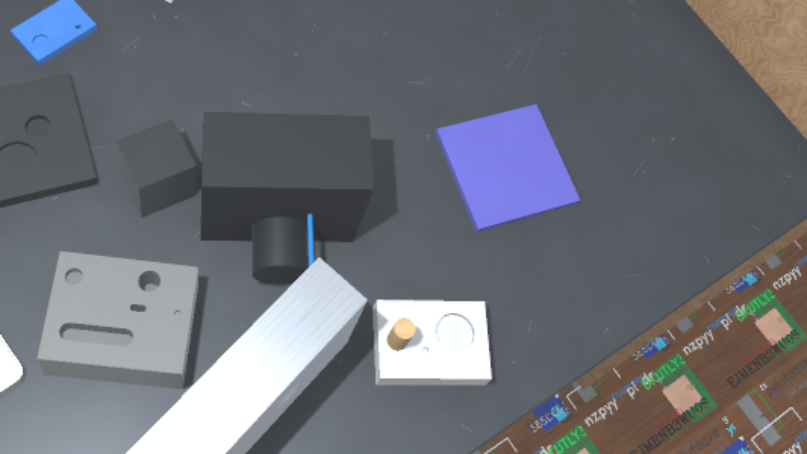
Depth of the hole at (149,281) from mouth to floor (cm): 3.3
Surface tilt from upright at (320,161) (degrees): 90
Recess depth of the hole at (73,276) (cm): 0.8
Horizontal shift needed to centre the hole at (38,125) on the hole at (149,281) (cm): 18.6
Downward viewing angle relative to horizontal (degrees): 65
